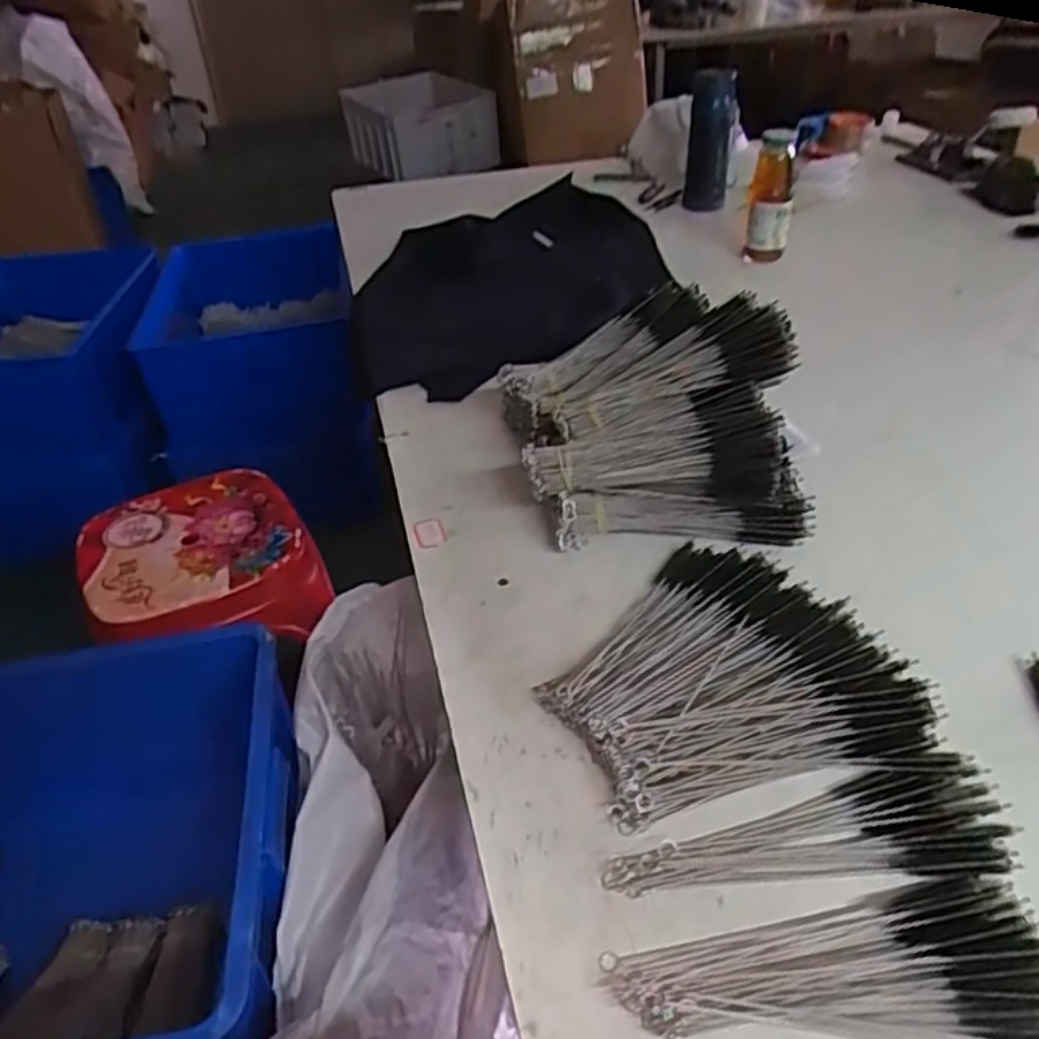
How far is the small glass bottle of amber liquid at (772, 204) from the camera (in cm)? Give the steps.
Edges: (777, 128), (764, 262)
Physical size ~ 18.0 cm
Size in the image = sqrt((777 - 764)**2 + (262 - 128)**2) = 135 px
Focal length ~ 800 px
Depth = focal length * physical size / size in the image = 800 * 18.0 / 135 = 106.7 cm
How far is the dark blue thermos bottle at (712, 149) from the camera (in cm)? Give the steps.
Edges: (717, 68), (704, 212)
Physical size ~ 23.0 cm
Size in the image = sqrt((717 - 704)**2 + (212 - 68)**2) = 145 px
Depth = focal length * physical size / size in the image = 800 * 23.0 / 145 = 126.9 cm
